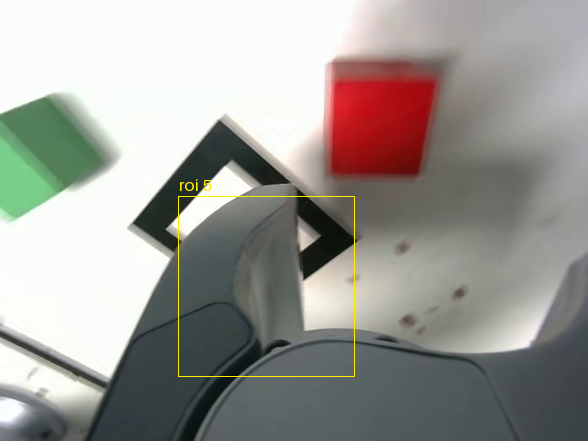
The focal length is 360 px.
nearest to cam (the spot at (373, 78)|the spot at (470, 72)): spot at (373, 78)
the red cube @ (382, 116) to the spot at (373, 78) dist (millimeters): 14
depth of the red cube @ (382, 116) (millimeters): 135
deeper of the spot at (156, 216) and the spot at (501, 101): spot at (156, 216)
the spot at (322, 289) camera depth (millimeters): 241
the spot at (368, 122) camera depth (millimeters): 137
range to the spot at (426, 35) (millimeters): 155
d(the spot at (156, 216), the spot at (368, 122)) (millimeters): 143
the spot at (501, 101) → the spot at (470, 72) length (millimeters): 22
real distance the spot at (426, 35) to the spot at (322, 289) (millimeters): 158
